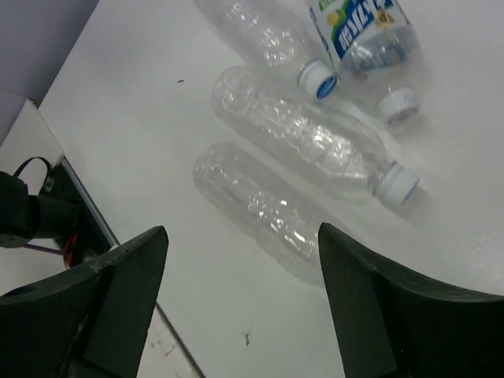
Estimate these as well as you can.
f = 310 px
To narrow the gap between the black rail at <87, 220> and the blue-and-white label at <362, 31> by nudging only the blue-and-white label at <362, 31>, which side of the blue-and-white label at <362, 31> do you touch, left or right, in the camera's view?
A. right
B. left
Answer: A
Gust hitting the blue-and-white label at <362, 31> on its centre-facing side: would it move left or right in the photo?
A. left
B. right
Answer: B
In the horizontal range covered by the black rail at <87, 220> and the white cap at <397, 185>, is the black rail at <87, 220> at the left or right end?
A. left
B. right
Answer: A
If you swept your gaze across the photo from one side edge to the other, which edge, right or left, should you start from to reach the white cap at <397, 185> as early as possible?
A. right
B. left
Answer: A
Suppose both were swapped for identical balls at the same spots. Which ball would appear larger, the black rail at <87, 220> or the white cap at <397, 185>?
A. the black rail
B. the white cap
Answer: B
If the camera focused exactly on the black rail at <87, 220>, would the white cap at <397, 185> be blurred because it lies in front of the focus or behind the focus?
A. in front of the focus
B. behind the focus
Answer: A
